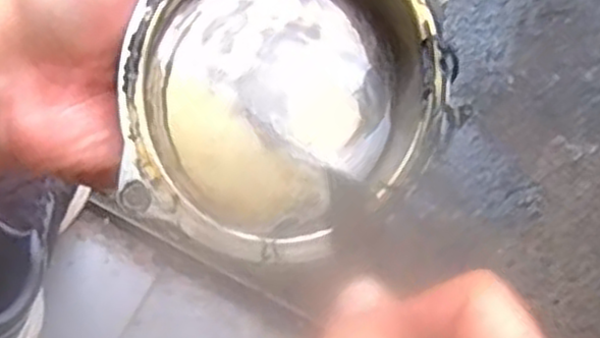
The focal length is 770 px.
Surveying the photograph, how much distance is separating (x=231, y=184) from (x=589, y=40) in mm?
727

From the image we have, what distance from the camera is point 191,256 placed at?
793 mm

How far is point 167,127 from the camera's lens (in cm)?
25.4

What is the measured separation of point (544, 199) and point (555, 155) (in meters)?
0.051

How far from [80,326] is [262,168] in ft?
1.861

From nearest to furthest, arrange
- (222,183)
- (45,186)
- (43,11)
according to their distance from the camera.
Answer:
(43,11), (222,183), (45,186)

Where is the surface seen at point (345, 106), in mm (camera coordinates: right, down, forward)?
(16, -22, 268)

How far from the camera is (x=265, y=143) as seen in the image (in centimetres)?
26.3

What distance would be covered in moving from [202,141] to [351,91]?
0.055 metres

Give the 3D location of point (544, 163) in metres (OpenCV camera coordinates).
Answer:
(0.262, -0.007, 0.837)

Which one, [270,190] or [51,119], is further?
[270,190]

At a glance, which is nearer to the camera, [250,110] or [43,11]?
[43,11]

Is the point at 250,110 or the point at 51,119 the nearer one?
the point at 51,119

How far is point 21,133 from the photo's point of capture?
0.230m

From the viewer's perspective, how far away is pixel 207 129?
25.9 cm

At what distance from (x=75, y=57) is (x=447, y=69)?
0.116m

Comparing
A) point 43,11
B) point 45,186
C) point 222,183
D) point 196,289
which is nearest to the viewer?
point 43,11

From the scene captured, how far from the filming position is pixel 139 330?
77.0 centimetres

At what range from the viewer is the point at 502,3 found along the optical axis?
34.70 inches

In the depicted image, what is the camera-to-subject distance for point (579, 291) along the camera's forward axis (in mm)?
803

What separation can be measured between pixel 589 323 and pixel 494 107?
0.242 metres

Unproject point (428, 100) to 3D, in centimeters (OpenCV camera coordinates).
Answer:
(4.1, -2.2, 24.6)

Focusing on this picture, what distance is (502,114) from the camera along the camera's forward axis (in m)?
0.848
